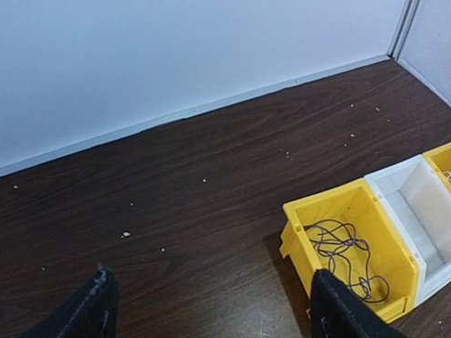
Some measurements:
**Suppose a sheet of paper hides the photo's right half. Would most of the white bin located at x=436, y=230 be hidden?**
yes

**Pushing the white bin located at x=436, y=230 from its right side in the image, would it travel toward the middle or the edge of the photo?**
the middle

